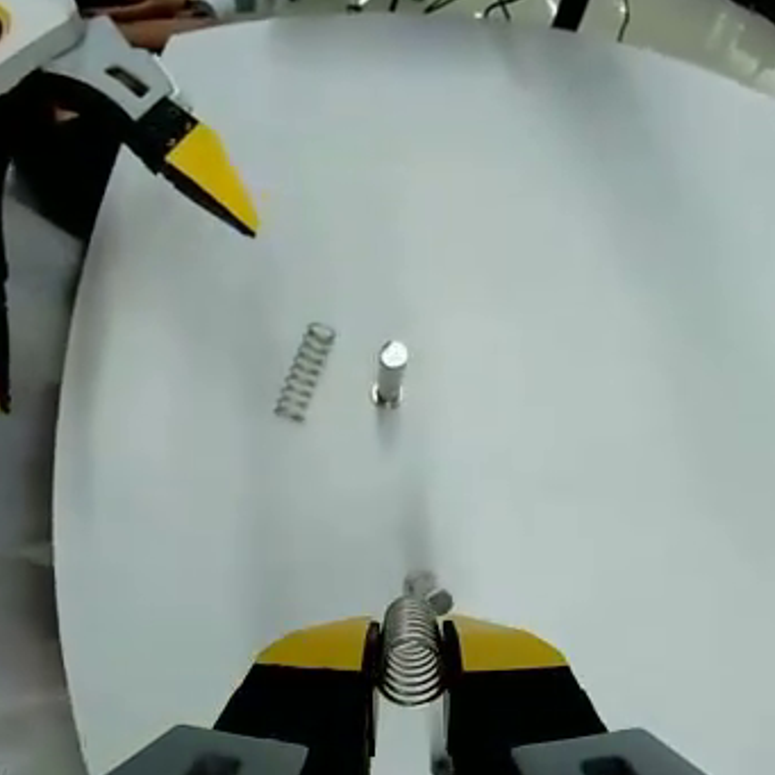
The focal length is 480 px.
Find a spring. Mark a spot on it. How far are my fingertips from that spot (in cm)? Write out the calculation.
Where the fingertips would meet: at (408, 630), depth ~ 12.5 cm
Spring: at (301, 376), depth ~ 25.4 cm
Forward = object depth - fingertip depth = 25.4 - 12.5 = 12.9 cm
Right of the fingertips ~ -5.3 cm
Down from the fingertips ~ -8.0 cm
Distance = sqrt(forward**2 + right**2 + down**2) = sqrt(12.9**2 + (-5.3)**2 + (-8.0)**2) = 16.1 cm
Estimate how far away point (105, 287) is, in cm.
26.2
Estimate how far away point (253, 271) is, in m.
0.270
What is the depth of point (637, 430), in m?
0.258
